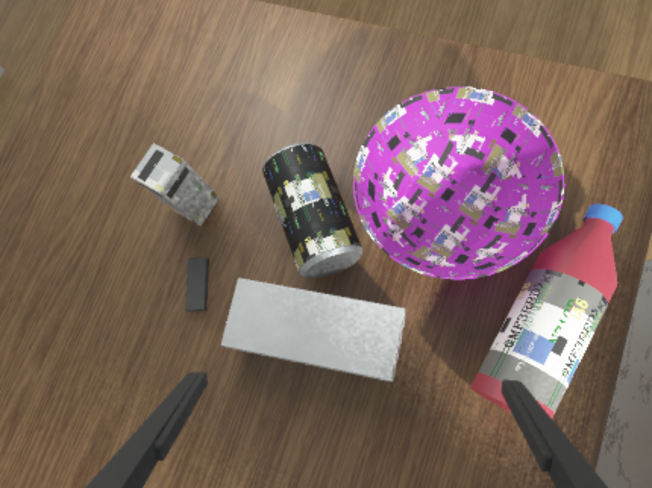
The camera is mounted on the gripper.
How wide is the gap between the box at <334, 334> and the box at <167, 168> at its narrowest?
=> About 94 millimeters
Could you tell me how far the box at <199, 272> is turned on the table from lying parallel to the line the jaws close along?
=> About 87°
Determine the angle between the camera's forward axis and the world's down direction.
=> About 20°
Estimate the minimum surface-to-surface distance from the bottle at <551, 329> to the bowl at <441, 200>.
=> About 15 millimeters
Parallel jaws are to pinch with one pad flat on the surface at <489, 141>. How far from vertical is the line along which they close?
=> About 52°
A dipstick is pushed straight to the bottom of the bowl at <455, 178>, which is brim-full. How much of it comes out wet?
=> About 68 millimeters
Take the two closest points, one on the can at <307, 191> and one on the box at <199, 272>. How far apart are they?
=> About 93 millimeters
